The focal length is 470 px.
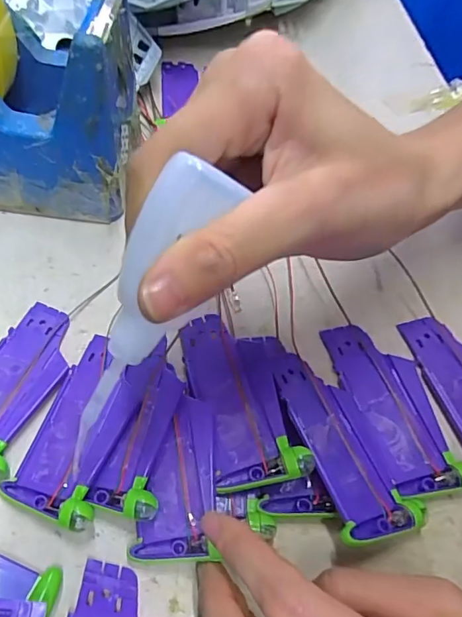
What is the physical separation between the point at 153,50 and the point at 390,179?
0.235m

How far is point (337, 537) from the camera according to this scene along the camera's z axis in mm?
206

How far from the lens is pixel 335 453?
21.4cm

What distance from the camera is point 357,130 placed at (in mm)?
159

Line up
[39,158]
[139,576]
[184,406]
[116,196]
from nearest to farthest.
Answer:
1. [139,576]
2. [184,406]
3. [39,158]
4. [116,196]

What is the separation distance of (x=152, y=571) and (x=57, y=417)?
0.260ft

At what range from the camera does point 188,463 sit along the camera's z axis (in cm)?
20.1

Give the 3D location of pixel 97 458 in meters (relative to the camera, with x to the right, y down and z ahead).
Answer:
(-0.059, 0.067, 0.195)

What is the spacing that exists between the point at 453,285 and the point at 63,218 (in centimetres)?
22.4

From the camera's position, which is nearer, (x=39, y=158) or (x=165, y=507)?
(x=165, y=507)

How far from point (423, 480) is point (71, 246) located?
0.214m

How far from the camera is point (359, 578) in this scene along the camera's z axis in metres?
0.168

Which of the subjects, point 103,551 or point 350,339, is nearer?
point 103,551

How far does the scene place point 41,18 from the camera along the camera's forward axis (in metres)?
0.321

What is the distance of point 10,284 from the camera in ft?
0.801

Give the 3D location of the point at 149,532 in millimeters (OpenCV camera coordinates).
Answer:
(-35, 94, 184)

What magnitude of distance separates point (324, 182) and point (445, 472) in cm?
15.2

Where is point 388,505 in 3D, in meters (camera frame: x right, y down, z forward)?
(0.064, 0.085, 0.208)

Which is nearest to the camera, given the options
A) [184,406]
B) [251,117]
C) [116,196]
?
[251,117]

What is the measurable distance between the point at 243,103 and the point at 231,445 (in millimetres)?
133

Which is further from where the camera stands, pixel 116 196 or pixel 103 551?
pixel 116 196

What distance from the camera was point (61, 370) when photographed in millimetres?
217

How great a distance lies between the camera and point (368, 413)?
0.240 m
